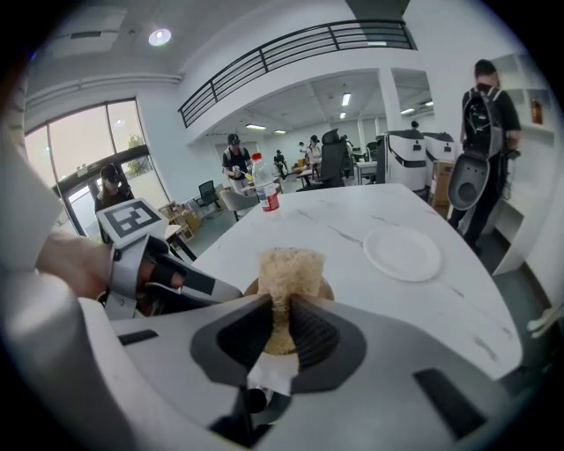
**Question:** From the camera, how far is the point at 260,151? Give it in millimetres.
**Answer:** roughly 5620 mm

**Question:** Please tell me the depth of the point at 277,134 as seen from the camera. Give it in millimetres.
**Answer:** roughly 5279 mm

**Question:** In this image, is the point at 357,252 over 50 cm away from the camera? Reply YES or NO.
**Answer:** NO

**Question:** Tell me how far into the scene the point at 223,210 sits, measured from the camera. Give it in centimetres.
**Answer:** roughly 388.4 cm

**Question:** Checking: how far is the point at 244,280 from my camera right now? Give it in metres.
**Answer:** roughly 0.256 m

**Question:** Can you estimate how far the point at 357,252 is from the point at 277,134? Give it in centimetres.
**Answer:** roughly 663.7 cm

